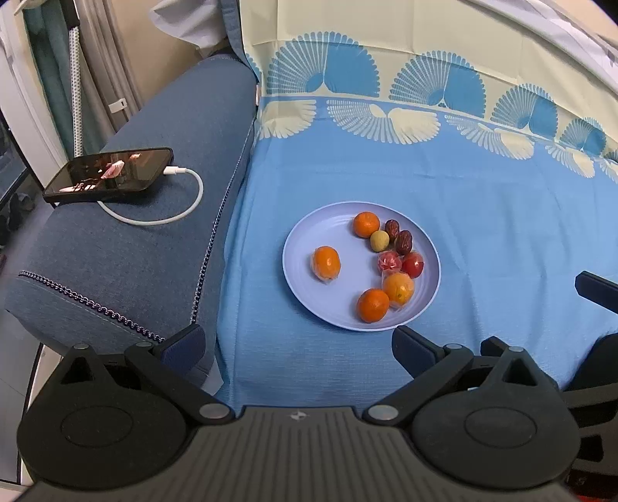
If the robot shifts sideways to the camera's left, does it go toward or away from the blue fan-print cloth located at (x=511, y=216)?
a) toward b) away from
b
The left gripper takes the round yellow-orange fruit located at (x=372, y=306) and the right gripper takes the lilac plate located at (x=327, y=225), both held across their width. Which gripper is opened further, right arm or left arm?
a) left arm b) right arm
b
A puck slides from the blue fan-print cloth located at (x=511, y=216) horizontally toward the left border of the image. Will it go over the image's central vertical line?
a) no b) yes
b
